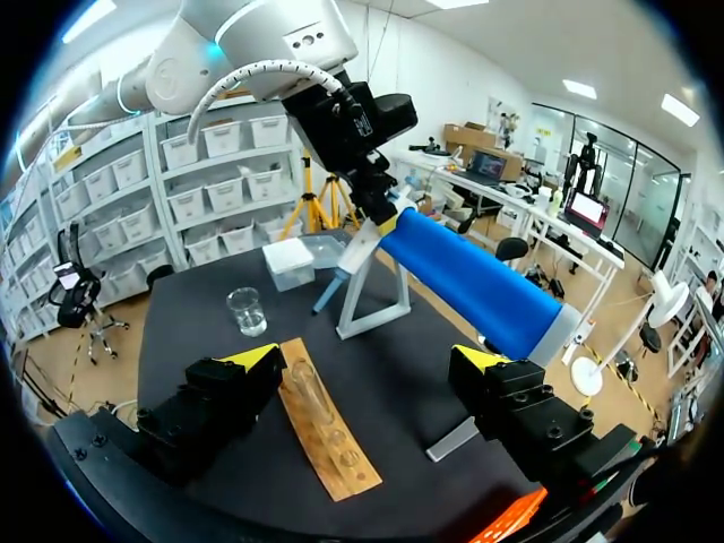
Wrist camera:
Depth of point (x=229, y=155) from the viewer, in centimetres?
137.3 centimetres.
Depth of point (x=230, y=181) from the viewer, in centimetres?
142.0 centimetres.
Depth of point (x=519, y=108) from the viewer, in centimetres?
339.1 centimetres.
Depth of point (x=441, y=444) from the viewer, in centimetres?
26.2 centimetres.
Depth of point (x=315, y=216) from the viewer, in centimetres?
188.4 centimetres.
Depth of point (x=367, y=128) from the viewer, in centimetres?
18.1 centimetres.
